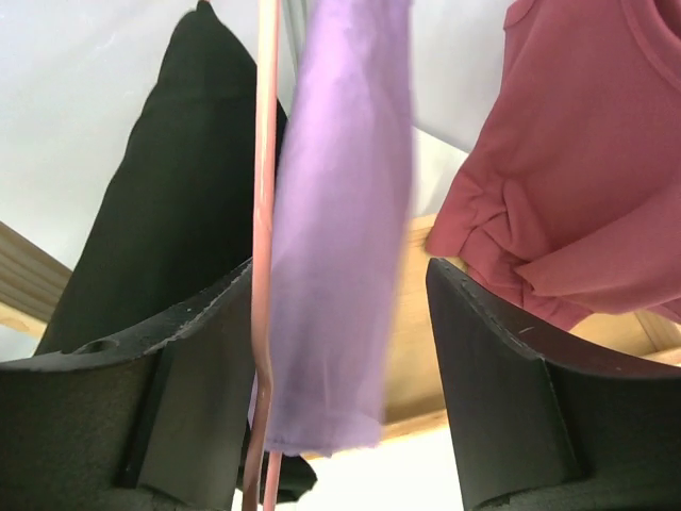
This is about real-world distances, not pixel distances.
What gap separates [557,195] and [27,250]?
421 millimetres

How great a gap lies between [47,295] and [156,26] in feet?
1.16

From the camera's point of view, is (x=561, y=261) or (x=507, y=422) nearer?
(x=507, y=422)

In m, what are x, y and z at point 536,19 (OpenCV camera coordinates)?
(0.153, -0.191, 0.330)

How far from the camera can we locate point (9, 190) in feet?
1.40

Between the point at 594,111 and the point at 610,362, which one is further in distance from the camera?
the point at 594,111

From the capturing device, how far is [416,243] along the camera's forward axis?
541 mm

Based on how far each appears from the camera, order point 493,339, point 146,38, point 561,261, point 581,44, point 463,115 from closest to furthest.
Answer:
1. point 493,339
2. point 581,44
3. point 561,261
4. point 146,38
5. point 463,115

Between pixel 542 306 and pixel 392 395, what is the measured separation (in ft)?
0.66

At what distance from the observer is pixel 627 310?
1.075ft

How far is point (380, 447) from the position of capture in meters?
0.44

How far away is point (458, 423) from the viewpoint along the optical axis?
0.12 metres

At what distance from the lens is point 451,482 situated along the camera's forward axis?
42.0 cm

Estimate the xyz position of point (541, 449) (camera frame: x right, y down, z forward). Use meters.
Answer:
(0.033, 0.033, 0.070)

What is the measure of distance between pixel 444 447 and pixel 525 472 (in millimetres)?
398

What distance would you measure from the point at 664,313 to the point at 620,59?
7.43 inches

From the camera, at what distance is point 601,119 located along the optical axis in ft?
1.00

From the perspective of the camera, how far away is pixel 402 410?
447 mm

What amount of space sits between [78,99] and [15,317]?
30.8 centimetres

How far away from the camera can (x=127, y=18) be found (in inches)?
16.80

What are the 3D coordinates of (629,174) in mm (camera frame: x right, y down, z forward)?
(201, -59, 291)

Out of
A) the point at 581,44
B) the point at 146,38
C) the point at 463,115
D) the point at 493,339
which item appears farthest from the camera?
the point at 463,115

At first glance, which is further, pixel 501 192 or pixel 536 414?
pixel 501 192
